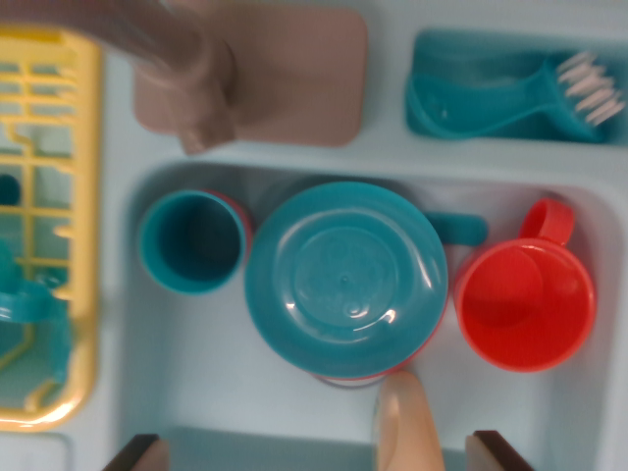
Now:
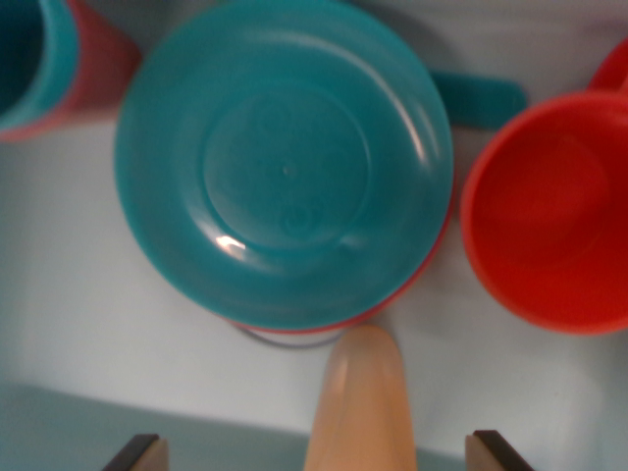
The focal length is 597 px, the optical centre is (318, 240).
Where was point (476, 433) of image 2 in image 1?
on the gripper
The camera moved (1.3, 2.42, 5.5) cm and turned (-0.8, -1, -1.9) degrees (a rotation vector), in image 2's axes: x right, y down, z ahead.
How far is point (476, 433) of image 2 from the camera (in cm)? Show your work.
In image 1: it moves with the camera, so can't triangulate
Depth by eye ≈ 13.8 cm
